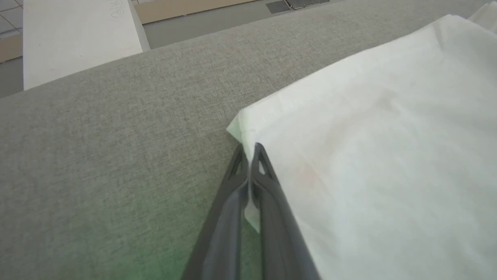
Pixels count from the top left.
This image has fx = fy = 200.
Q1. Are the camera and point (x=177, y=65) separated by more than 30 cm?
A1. no

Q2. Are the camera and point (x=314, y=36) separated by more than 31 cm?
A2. no

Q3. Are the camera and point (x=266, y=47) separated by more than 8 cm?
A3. yes

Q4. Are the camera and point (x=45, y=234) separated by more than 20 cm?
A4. no

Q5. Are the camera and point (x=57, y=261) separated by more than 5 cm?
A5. yes

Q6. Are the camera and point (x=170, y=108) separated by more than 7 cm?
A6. yes

